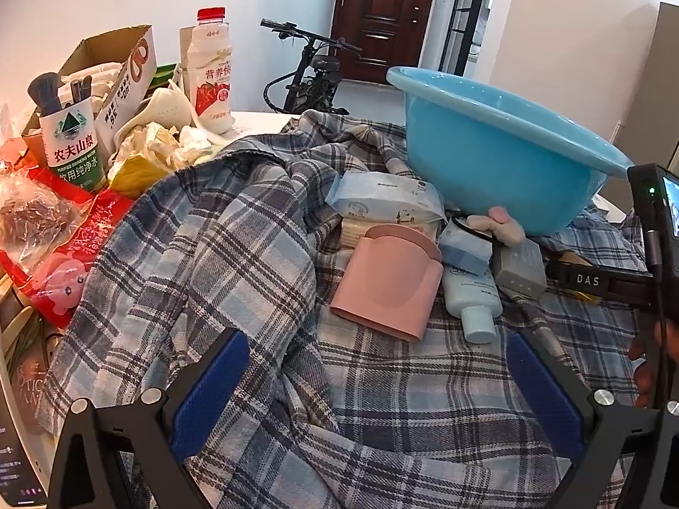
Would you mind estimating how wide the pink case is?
Roughly 0.062 metres
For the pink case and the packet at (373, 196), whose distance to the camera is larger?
The packet
